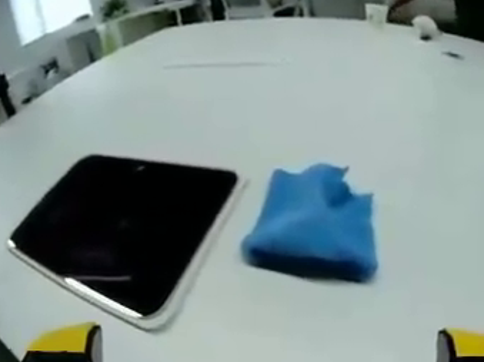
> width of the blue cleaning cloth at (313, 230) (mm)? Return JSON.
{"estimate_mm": 83}
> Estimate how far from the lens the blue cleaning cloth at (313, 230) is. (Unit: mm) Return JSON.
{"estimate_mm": 197}
